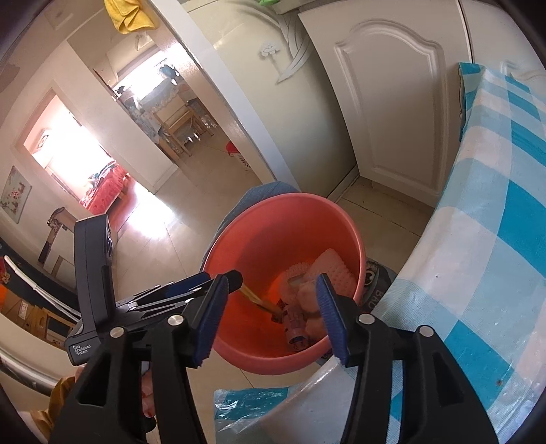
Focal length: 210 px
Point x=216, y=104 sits 19.4 inches from the camera.
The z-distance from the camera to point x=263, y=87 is 19.2 inches.
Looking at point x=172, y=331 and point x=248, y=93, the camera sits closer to point x=172, y=331.
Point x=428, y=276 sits 3.3 inches from the camera.
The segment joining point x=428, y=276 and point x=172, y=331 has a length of 4.7 inches.
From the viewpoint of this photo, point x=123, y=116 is 60.2 inches away.
